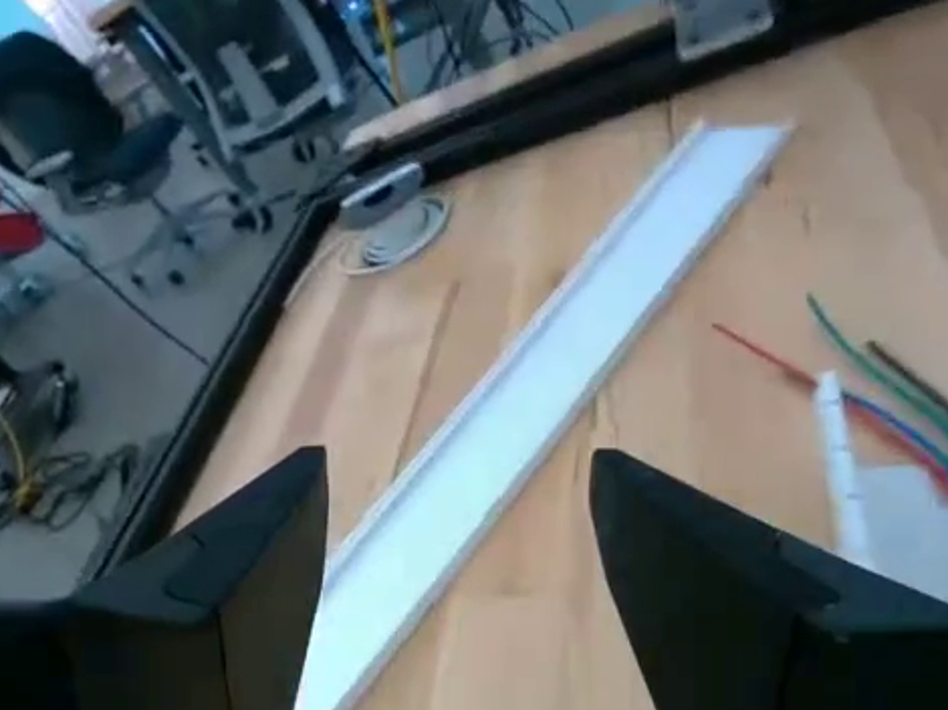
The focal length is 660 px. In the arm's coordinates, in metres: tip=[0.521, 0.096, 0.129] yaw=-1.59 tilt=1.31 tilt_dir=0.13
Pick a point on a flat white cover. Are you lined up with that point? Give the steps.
Flat white cover: at (565, 406)
Spot straight below the gripper: below the image
Error right in the image ≈ -0.001 m
Error up in the image ≈ 0.141 m
Image right, in the arm's axes = (cos(yaw), sin(yaw)) = (cos(-1.59), sin(-1.59)) = (-0.019, -1.000)
Image up, in the arm's axes = (-sin(yaw), cos(yaw)) = (1.000, -0.019)
Move = error right × image right + error up × image up = -0.001 × (-0.019, -1.000) + 0.141 × (1.000, -0.019) = (0.141, -0.002) m
Target = tip + move = (0.521, 0.096) + (0.141, -0.002) = (0.662, 0.094) m
Length of the move = √(0.141² + (-0.002)²) = 0.141 m
Lined up (within 0.02 m)? 0.141 ≥ 0.02, so no
